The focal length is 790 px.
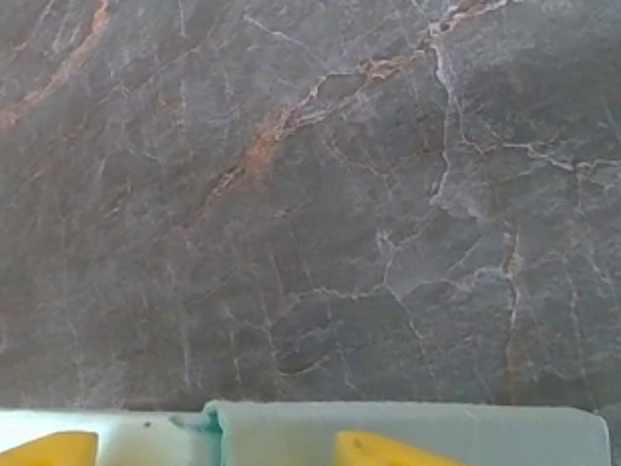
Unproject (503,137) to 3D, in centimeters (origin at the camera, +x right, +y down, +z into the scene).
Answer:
(4.3, -2.2, 18.0)

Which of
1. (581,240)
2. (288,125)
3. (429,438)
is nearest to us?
(429,438)

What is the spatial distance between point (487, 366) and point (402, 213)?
0.135ft

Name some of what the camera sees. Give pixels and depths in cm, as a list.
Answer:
- box (497,454): 12.8 cm

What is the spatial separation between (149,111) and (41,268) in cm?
8.3

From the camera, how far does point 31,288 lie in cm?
30.6

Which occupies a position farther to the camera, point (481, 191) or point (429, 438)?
point (481, 191)

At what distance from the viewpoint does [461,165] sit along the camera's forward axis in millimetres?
187

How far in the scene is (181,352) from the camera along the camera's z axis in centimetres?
24.2

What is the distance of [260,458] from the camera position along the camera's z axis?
0.300ft

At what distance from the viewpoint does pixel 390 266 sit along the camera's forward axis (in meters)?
0.196

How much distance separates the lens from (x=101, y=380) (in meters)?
0.267

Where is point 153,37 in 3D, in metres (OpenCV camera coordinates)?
(-0.056, -0.070, 0.272)

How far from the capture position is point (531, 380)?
0.170 meters

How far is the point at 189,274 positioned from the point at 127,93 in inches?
3.05

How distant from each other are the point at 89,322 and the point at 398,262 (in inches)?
5.16

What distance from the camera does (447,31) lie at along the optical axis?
0.193 m

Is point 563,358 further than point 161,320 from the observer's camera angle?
No
